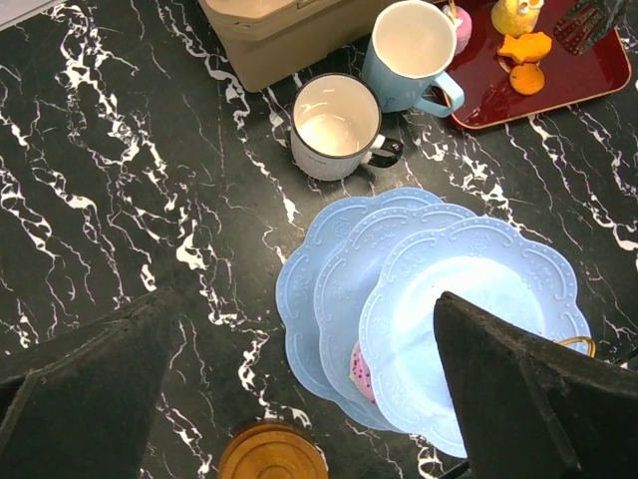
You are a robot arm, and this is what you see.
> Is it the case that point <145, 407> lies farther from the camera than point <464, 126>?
No
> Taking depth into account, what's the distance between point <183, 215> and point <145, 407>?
Best guess: 0.395 m.
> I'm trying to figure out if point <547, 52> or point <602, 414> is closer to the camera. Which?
Point <602, 414> is closest.
